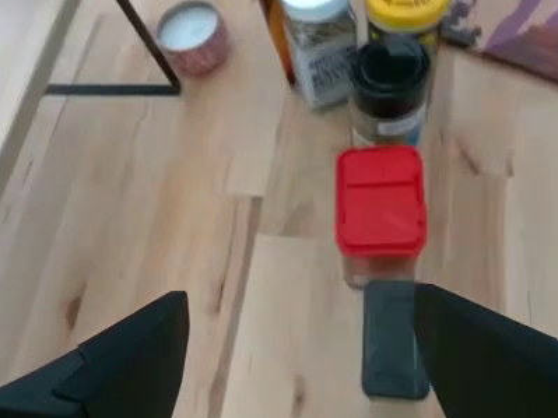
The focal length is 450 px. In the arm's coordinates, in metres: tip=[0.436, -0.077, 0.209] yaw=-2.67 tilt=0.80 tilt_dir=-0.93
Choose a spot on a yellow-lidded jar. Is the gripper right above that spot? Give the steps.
Yellow-lidded jar: at (407, 0)
Going straight down, the gripper lands at: (335, 395)
Offset right in the picture ≈ 0.061 m
Offset up in the picture ≈ 0.201 m
Picture right, in the arm's axes = (cos(yaw), sin(yaw)) = (cos(-2.67), sin(-2.67)) = (-0.891, -0.454)
Picture up, in the arm's axes = (-sin(yaw), cos(yaw)) = (0.454, -0.891)
Move = offset right × picture right + offset up × picture up = 0.061 × (-0.891, -0.454) + 0.201 × (0.454, -0.891) = (0.037, -0.207) m
Target = tip + move = (0.436, -0.077) + (0.037, -0.207) = (0.473, -0.284) m
Length of the move = √(0.037² + (-0.207)²) = 0.210 m
Lined up (within 0.02 m)? 0.210 ≥ 0.02, so no
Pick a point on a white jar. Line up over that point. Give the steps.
White jar: at (320, 25)
Going straight down, the gripper lands at: (335, 395)
Offset right in the picture ≈ 0.011 m, ignoring height (the point only appears left of the landing spot because of the viewpoint)
Offset up in the picture ≈ 0.213 m
Picture right, in the arm's axes = (cos(yaw), sin(yaw)) = (cos(-2.67), sin(-2.67)) = (-0.891, -0.454)
Picture up, in the arm's axes = (-sin(yaw), cos(yaw)) = (0.454, -0.891)
Move = offset right × picture right + offset up × picture up = 0.011 × (-0.891, -0.454) + 0.213 × (0.454, -0.891) = (0.087, -0.195) m
Target = tip + move = (0.436, -0.077) + (0.087, -0.195) = (0.523, -0.272) m
Length of the move = √(0.087² + (-0.195)²) = 0.214 m
Lined up before moving (within 0.02 m)? 0.214 ≥ 0.02, so no
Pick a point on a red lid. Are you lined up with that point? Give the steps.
Red lid: at (379, 192)
Going straight down, the gripper lands at: (335, 395)
Offset right in the picture ≈ 0.035 m
Offset up in the picture ≈ 0.097 m
Picture right, in the arm's axes = (cos(yaw), sin(yaw)) = (cos(-2.67), sin(-2.67)) = (-0.891, -0.454)
Picture up, in the arm's axes = (-sin(yaw), cos(yaw)) = (0.454, -0.891)
Move = offset right × picture right + offset up × picture up = 0.035 × (-0.891, -0.454) + 0.097 × (0.454, -0.891) = (0.013, -0.102) m
Target = tip + move = (0.436, -0.077) + (0.013, -0.102) = (0.449, -0.179) m
Length of the move = √(0.013² + (-0.102)²) = 0.103 m
Lined up (within 0.02 m)? 0.103 ≥ 0.02, so no
